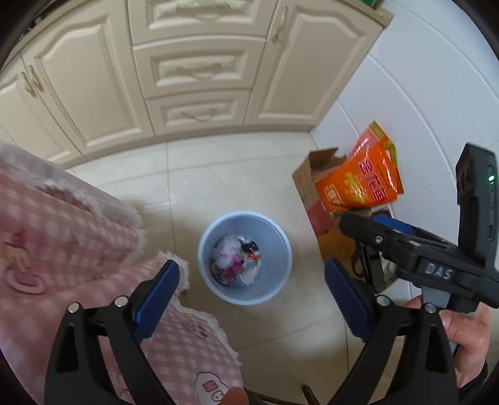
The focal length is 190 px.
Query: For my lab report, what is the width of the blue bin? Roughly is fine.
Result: 10 inches
